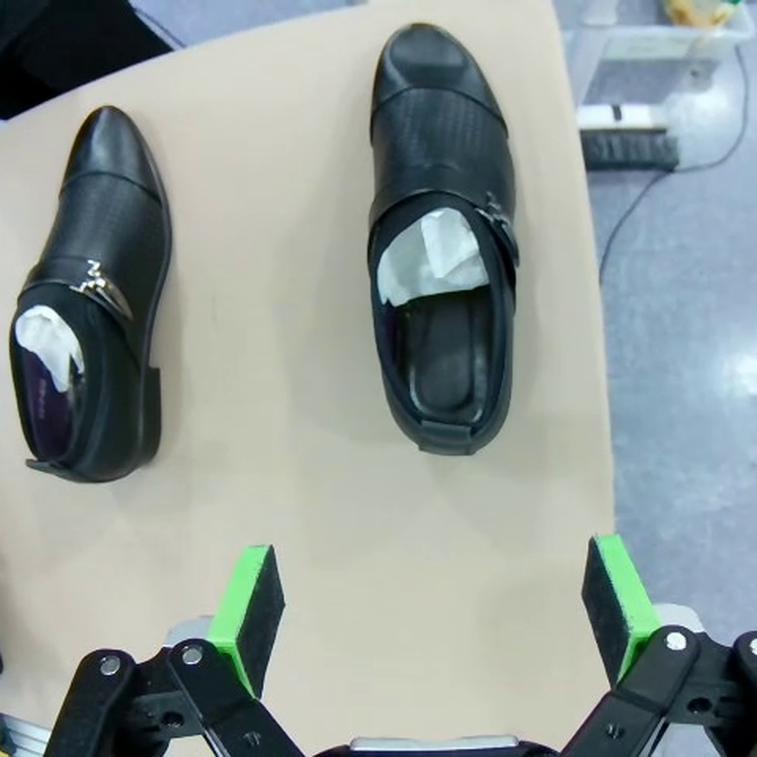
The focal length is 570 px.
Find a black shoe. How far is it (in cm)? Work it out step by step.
Position in the image: (440, 133)
Opposite edges: (369, 238), (513, 238)
Size in the image = 513 − 369 = 144 px
Real size ≈ 7.3 cm
Depth = focal length × real size ÷ size in the image = 570 × 7.3 ÷ 144 = 28.9 cm
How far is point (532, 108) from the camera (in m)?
0.347
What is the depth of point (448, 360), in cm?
32.6
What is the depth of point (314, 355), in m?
0.371
